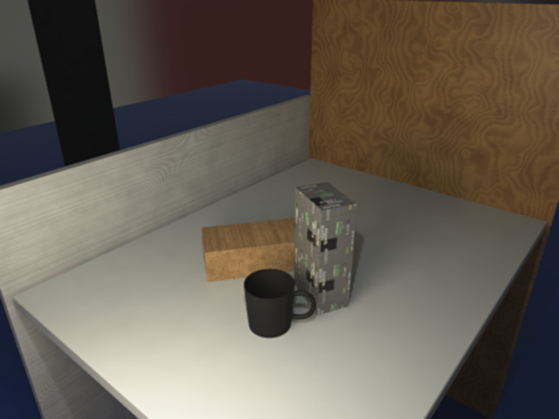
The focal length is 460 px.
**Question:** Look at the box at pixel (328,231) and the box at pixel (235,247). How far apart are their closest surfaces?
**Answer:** Approximately 4.0 cm

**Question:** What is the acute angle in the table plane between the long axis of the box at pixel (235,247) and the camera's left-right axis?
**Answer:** Approximately 12 degrees

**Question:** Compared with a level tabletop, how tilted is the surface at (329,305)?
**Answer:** Approximately 90 degrees

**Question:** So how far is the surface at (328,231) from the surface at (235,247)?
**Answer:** Approximately 24.7 cm

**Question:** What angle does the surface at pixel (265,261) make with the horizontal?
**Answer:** Approximately 90 degrees

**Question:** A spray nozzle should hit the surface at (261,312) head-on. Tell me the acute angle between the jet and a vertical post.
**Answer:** Approximately 86 degrees

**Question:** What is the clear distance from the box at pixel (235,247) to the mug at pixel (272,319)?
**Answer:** Approximately 11.3 cm

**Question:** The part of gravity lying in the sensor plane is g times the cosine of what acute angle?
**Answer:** Approximately 27 degrees

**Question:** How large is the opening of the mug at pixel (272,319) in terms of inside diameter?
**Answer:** Approximately 9.1 cm

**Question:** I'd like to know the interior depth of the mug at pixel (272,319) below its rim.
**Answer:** Approximately 9.0 cm

